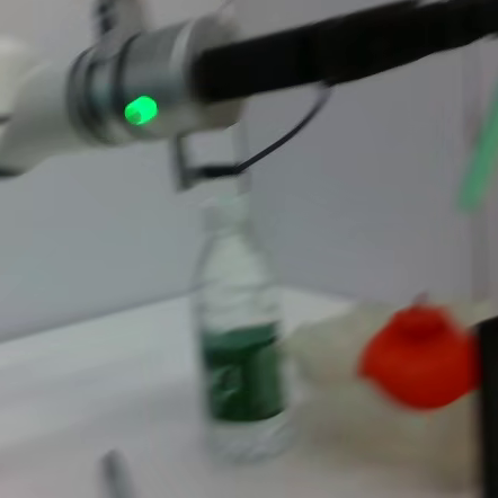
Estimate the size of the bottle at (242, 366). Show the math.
True span ≈ 18.2 cm
Edge pixels: (225, 199), (253, 460)
Span in pixels = √((253 − 225)² + (460 − 199)²) = 262 px
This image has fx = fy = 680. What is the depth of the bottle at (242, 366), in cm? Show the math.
Depth = focal length × true span ÷ span in pixels = 680 × 18.2 ÷ 262 = 47.2 cm
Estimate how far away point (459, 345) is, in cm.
49.9
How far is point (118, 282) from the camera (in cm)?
95.7
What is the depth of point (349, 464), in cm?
45.6
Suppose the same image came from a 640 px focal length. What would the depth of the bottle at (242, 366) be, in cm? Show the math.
Depth = focal length × true span ÷ span in pixels = 640 × 18.2 ÷ 262 = 44.5 cm
